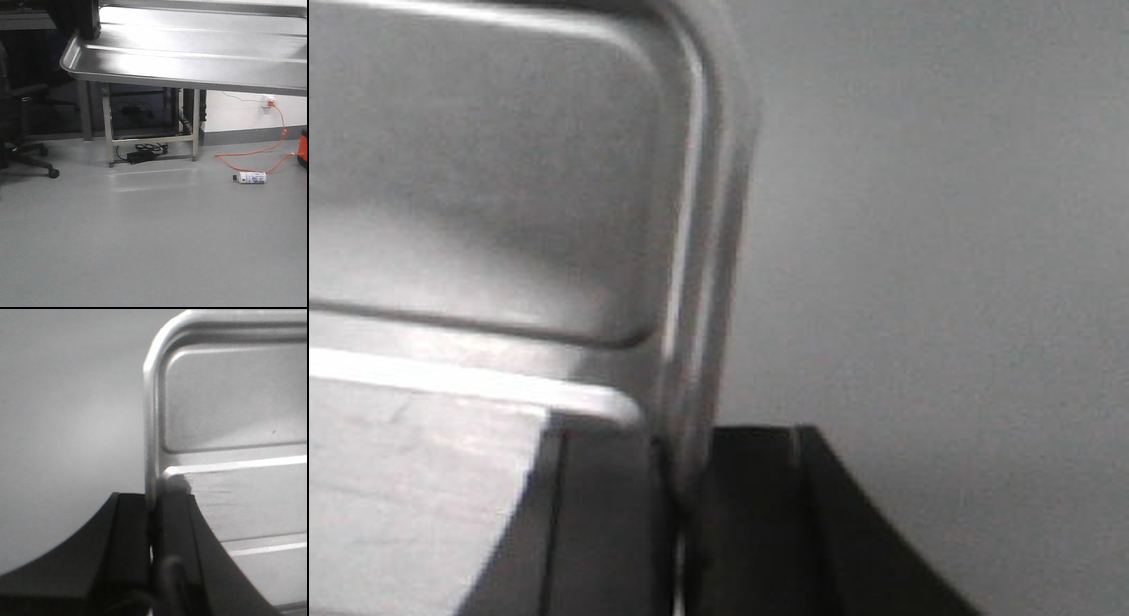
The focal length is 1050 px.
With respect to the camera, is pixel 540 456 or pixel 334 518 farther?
pixel 334 518

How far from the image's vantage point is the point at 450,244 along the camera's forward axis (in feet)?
0.422

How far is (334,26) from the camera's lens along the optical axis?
4.64 inches

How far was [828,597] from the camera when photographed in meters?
0.086

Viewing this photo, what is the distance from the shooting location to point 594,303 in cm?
12.9

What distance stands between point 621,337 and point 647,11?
0.040 meters

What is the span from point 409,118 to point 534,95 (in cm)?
1.5

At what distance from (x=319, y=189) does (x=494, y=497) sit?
0.046m

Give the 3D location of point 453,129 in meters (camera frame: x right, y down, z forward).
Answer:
(-0.031, -0.021, 0.122)

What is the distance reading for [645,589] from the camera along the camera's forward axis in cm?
8.7

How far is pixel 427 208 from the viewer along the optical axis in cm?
12.6

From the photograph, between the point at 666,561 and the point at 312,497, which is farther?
the point at 312,497

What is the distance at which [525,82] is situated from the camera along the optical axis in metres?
0.120

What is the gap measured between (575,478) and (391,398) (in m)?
0.044

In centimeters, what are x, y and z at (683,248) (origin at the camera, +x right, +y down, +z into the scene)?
(-0.4, -0.7, 12.3)

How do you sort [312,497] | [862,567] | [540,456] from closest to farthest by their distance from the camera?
1. [862,567]
2. [540,456]
3. [312,497]

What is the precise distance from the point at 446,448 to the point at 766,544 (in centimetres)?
5.9

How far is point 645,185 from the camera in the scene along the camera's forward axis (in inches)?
4.84

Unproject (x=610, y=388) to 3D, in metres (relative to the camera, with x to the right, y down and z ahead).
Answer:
(-0.013, 0.010, 0.128)

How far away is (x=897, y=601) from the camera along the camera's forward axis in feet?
0.272

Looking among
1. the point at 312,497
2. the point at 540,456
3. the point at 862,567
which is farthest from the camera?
the point at 312,497

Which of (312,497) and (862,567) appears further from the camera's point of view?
(312,497)
